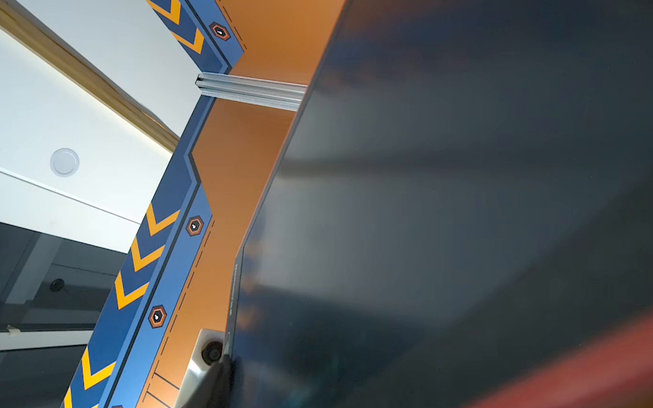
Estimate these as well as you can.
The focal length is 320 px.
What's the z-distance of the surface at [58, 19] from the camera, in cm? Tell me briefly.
The depth of the surface at [58, 19] is 125.5 centimeters.
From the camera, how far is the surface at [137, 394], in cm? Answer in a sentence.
The camera sees the surface at [137, 394] at a depth of 62.2 centimeters.
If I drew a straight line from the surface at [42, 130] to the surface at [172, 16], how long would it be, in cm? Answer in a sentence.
Measured in 3D, the distance from the surface at [42, 130] to the surface at [172, 16] is 118.7 centimeters.
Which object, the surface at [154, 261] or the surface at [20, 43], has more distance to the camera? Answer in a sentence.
Between the surface at [154, 261] and the surface at [20, 43], the object deeper in the scene is the surface at [20, 43].
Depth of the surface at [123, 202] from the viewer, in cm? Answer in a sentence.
In camera coordinates, the surface at [123, 202] has a depth of 178.3 centimeters.
